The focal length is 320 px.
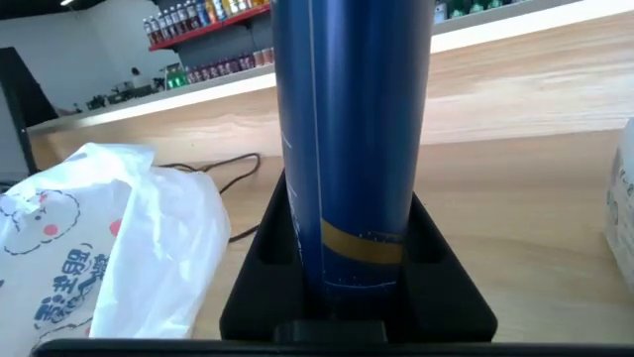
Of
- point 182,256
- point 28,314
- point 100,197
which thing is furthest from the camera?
point 100,197

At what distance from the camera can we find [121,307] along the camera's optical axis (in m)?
0.23

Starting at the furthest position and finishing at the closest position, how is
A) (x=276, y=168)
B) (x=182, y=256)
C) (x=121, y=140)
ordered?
(x=121, y=140) → (x=276, y=168) → (x=182, y=256)

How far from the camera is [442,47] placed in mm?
332

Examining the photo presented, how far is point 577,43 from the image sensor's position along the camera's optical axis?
0.35m

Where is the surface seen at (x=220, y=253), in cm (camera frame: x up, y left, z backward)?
(-7.1, 8.9, -30.2)

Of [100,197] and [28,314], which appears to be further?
[100,197]

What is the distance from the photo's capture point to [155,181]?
0.29 metres

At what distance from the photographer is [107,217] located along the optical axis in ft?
1.46

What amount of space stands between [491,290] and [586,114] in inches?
11.02

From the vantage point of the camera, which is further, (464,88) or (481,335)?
(464,88)

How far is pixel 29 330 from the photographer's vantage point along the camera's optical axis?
1.152 feet

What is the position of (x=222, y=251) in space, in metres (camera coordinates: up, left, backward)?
(-0.070, 0.088, -0.305)

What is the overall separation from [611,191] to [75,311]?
20.97 inches

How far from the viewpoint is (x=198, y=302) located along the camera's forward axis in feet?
0.89

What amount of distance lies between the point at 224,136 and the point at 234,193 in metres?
0.16

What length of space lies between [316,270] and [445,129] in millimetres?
438

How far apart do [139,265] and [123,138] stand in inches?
25.81

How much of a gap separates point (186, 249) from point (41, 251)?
251 millimetres

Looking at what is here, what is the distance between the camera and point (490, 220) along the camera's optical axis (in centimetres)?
32.0

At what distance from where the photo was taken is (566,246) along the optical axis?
268mm

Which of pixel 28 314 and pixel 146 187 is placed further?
pixel 28 314

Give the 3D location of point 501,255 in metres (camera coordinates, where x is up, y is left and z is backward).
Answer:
(-0.068, -0.161, -0.280)
